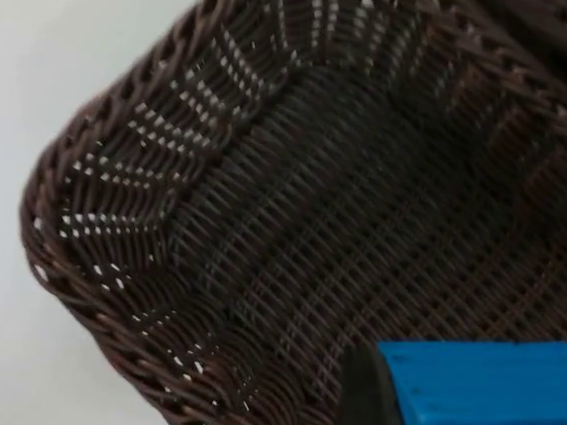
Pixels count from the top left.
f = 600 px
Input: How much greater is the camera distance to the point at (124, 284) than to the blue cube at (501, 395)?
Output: 15 centimetres.
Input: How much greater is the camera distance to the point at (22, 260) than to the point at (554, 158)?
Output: 6 centimetres.
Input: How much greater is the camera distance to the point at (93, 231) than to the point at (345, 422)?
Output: 16 centimetres.
